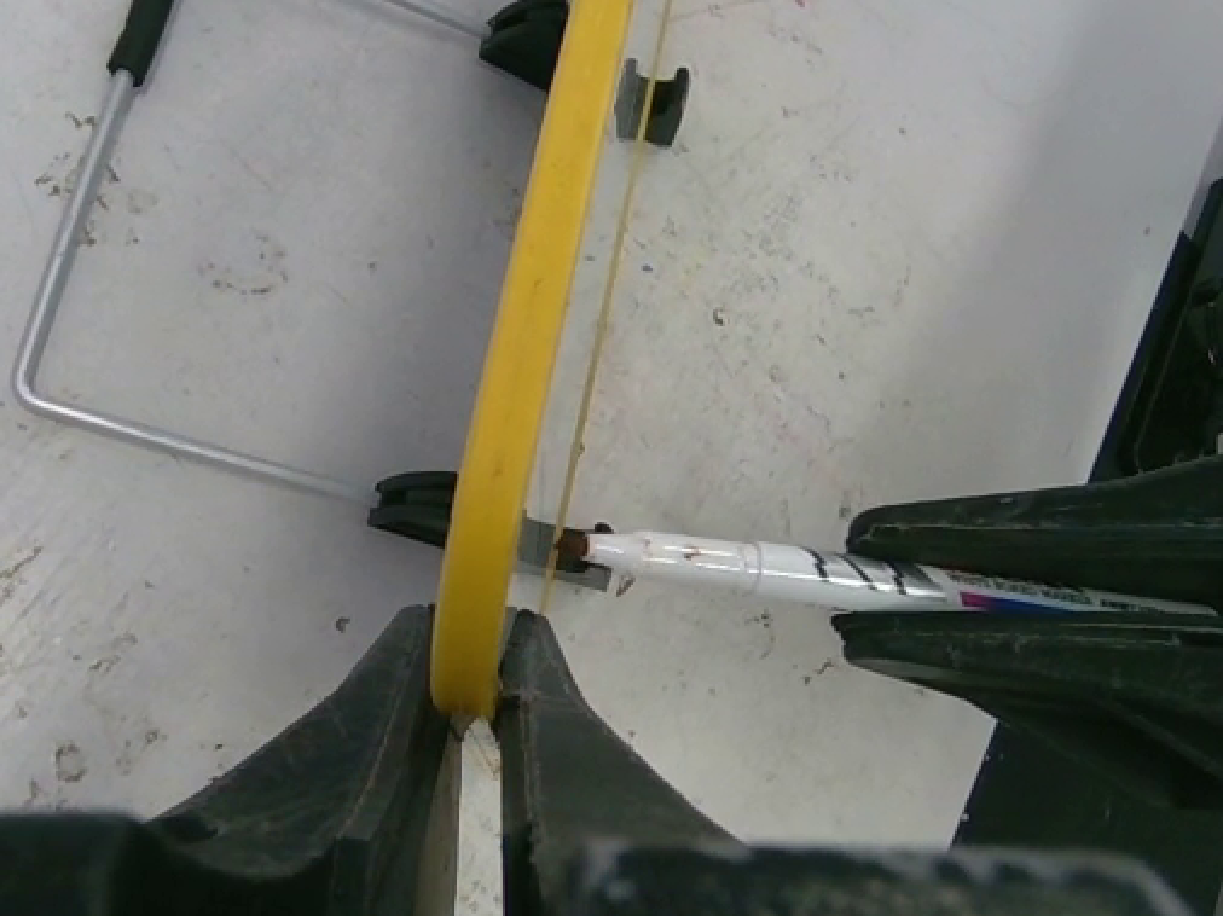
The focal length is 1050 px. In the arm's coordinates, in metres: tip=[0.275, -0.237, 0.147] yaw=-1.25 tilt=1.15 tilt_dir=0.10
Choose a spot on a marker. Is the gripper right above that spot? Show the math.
Marker: at (835, 581)
Where the gripper would land: (262, 683)
Offset right in the image: about 0.063 m
Offset up in the image: about 0.012 m
Image right, in the arm's axes = (cos(yaw), sin(yaw)) = (cos(-1.25), sin(-1.25)) = (0.315, -0.949)
Image up, in the arm's axes = (-sin(yaw), cos(yaw)) = (0.949, 0.315)
Move = offset right * image right + offset up * image up = 0.063 * (0.315, -0.949) + 0.012 * (0.949, 0.315) = (0.031, -0.056) m
Goal = tip + move = (0.275, -0.237) + (0.031, -0.056) = (0.306, -0.293) m
Distance to move = sqrt(0.031^2 + (-0.056)^2) = 0.064 m
Lined up (within 0.02 m)? 0.064 >= 0.02, so no
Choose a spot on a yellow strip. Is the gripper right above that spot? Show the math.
Yellow strip: at (513, 392)
Where the gripper would land: (262, 683)
Offset right in the image: about -0.020 m, ignoring height (the point only appears right of the landing spot because of the viewpoint)
Offset up in the image: about 0.017 m
Image right, in the arm's axes = (cos(yaw), sin(yaw)) = (cos(-1.25), sin(-1.25)) = (0.315, -0.949)
Image up, in the arm's axes = (-sin(yaw), cos(yaw)) = (0.949, 0.315)
Move = offset right * image right + offset up * image up = -0.020 * (0.315, -0.949) + 0.017 * (0.949, 0.315) = (0.010, 0.024) m
Goal = tip + move = (0.275, -0.237) + (0.010, 0.024) = (0.285, -0.213) m
Distance to move = sqrt(0.010^2 + 0.024^2) = 0.026 m
Lined up (within 0.02 m)? 0.026 >= 0.02, so no
